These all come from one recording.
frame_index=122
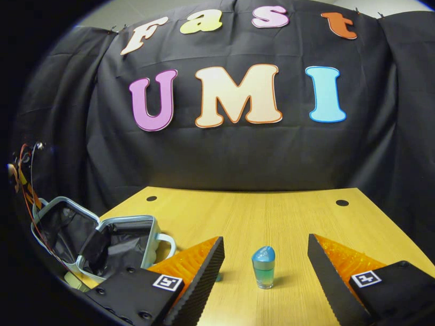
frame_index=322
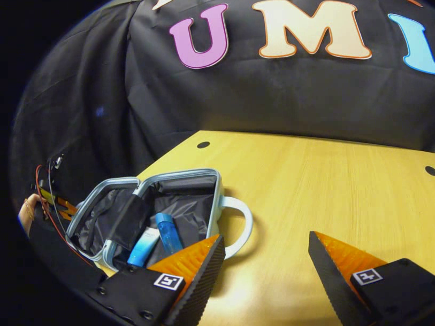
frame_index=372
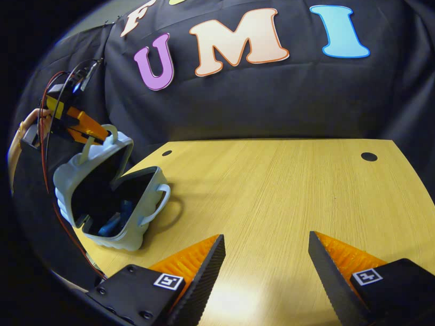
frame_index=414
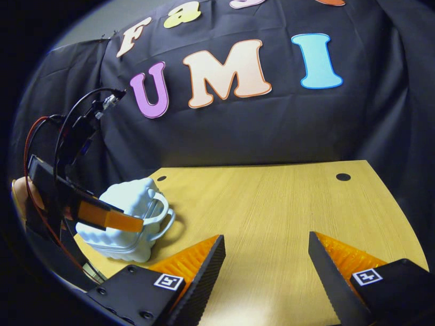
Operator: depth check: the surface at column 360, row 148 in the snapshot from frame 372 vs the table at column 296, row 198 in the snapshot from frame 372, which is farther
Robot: The surface at column 360, row 148 in the snapshot from frame 372
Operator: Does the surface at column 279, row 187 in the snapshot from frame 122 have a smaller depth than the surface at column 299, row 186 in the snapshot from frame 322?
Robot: No
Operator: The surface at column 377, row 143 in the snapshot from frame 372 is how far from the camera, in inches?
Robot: 16.3 inches
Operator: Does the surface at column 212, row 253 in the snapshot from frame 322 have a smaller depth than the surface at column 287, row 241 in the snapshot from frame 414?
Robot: Yes
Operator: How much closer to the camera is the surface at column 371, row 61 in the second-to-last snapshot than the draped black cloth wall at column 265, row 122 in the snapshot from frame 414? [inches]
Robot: 14.3 inches
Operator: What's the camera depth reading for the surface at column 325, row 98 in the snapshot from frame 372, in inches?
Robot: 18.2 inches
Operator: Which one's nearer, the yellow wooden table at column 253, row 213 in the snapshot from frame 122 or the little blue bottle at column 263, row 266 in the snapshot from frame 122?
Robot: The little blue bottle
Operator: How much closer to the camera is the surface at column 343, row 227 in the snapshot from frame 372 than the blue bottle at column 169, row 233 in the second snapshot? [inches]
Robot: 2.9 inches
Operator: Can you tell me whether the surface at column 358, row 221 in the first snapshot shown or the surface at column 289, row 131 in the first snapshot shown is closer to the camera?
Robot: The surface at column 358, row 221 in the first snapshot shown
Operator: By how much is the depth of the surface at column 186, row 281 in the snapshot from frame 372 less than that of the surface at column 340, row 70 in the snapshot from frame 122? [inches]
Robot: 17.7 inches
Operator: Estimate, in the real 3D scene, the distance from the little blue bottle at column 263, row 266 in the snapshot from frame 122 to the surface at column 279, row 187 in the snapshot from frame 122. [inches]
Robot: 21.3 inches
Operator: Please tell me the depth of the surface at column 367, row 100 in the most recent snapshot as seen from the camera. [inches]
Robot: 17.3 inches
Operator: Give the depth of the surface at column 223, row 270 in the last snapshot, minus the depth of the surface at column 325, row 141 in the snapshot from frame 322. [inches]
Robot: -8.2 inches
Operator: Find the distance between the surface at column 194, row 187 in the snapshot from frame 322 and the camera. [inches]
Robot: 16.1 inches
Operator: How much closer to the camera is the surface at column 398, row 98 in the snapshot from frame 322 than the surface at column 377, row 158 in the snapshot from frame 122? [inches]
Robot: 11.4 inches
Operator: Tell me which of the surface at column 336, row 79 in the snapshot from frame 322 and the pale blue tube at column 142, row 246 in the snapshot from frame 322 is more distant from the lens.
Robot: The surface at column 336, row 79 in the snapshot from frame 322
